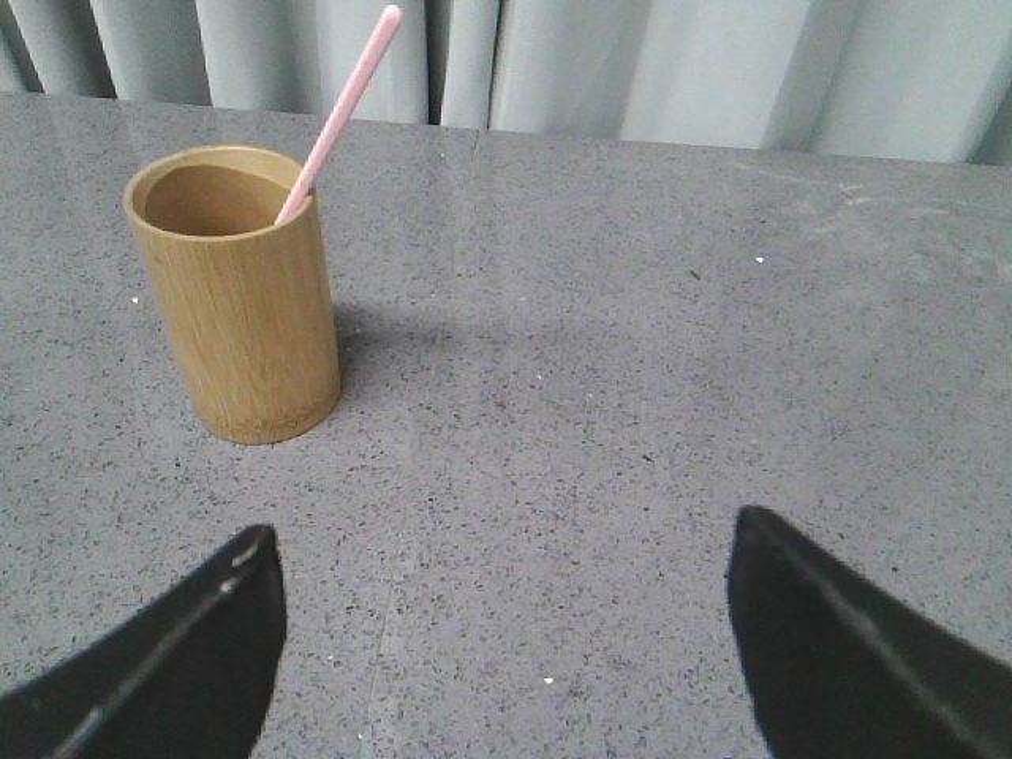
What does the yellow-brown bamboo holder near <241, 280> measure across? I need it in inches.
3.0
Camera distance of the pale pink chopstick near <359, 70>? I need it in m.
0.304
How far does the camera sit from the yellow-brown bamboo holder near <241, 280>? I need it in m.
0.331
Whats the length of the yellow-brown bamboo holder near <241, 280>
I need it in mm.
147
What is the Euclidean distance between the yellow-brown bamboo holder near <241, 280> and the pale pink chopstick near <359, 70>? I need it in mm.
100
